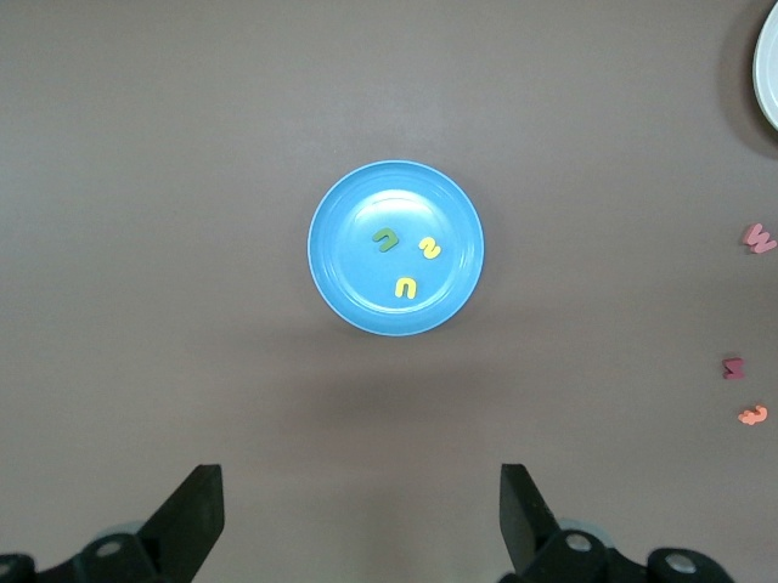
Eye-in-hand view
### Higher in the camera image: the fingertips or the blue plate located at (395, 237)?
the blue plate located at (395, 237)

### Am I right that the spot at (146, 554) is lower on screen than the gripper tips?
yes

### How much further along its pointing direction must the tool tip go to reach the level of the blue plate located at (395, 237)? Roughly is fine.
39 cm

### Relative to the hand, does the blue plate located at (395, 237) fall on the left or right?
right

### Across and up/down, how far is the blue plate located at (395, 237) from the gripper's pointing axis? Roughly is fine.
1 cm to the right / 10 cm up

